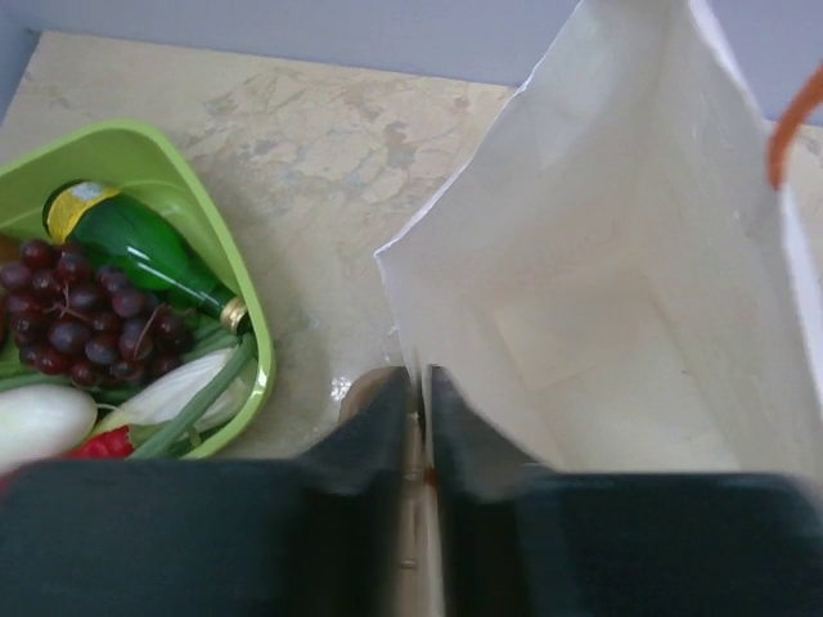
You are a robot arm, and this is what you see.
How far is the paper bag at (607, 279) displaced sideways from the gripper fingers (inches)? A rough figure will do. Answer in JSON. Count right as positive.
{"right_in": 6}
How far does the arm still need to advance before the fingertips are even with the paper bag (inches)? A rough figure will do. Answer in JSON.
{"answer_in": 8}
